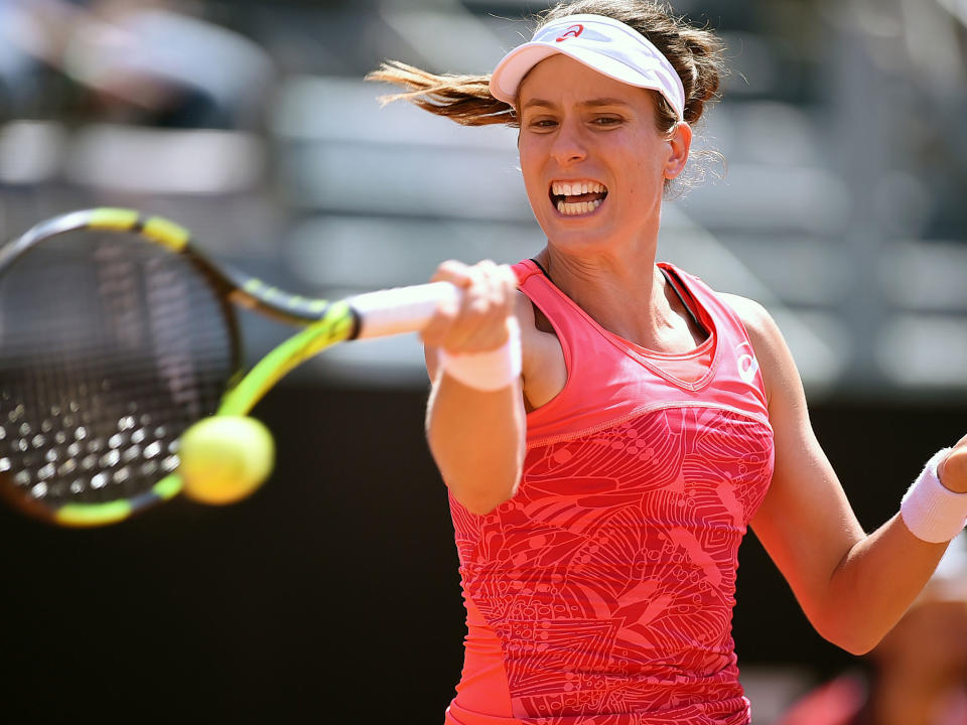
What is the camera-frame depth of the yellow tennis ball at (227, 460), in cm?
1065.1
